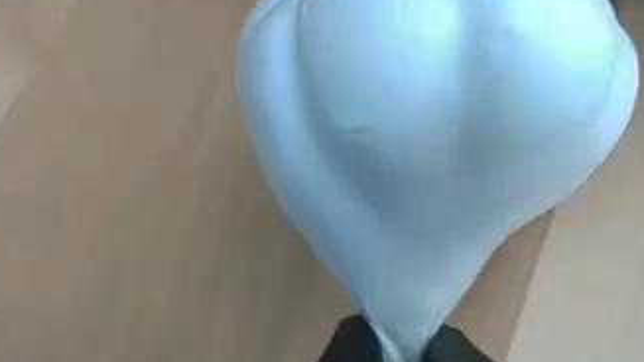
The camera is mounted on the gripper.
(1) Nearer to camera: the white garlic bulb at pixel (x=440, y=101), or pixel (x=6, y=301)?
Solution: The white garlic bulb at pixel (x=440, y=101).
(2) how about pixel (x=18, y=337), is it farther than 6 cm from the camera
True or false?
Solution: True.
(3) How far into the scene is pixel (x=353, y=180), counting from the camera? Give it in centimetres.
Solution: 9.8 cm.
